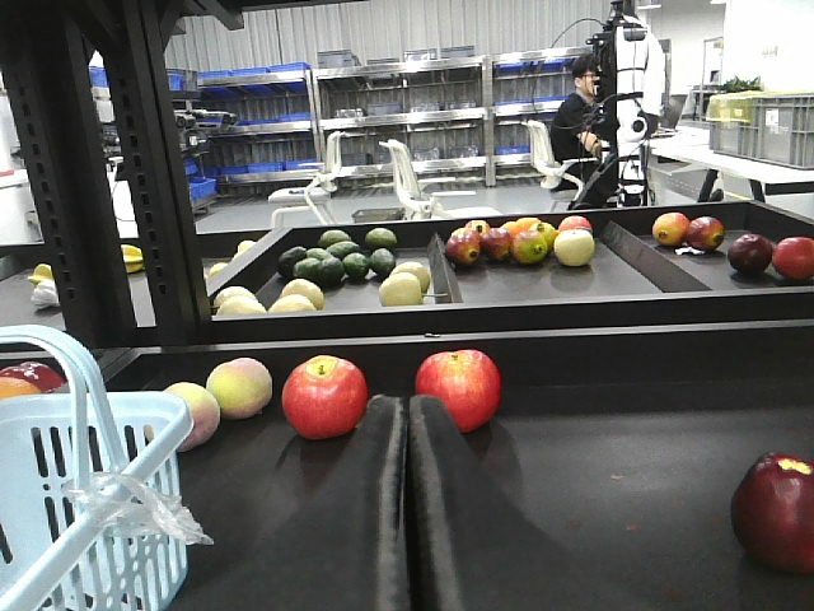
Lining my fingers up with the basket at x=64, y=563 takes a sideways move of 17.9 cm to the left.
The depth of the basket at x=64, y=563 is 34.0 cm.
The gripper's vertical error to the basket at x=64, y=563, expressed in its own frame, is 18.8 cm down.
